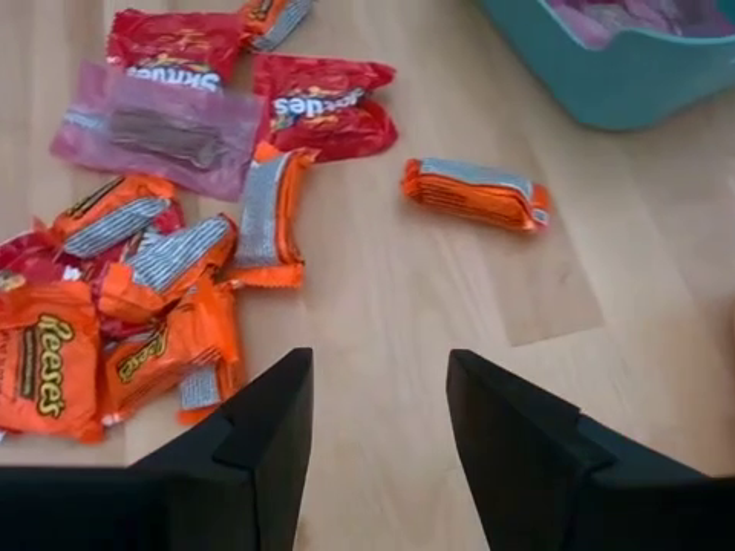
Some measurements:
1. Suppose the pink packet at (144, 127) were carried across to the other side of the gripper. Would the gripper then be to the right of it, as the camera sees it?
no
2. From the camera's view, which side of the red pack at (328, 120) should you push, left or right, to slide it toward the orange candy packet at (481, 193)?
left
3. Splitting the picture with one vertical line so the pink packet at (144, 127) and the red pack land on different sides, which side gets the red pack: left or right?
right
